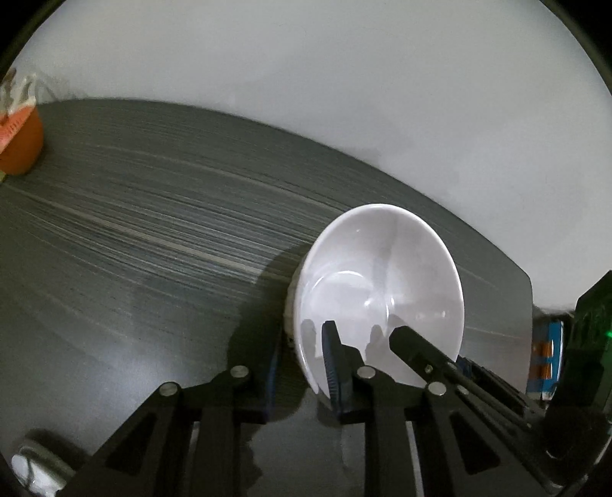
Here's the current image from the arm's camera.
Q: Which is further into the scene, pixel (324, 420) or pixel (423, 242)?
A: Pixel (324, 420) is further away.
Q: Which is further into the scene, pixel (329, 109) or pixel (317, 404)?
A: Pixel (329, 109) is further away.
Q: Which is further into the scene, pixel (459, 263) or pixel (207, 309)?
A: Pixel (459, 263) is further away.
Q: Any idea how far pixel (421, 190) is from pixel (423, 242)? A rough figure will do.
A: Best guess: 15 centimeters.
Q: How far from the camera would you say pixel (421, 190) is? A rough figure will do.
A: Estimated at 24 centimeters.
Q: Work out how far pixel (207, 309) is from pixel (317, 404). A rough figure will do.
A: It's about 10 centimeters.
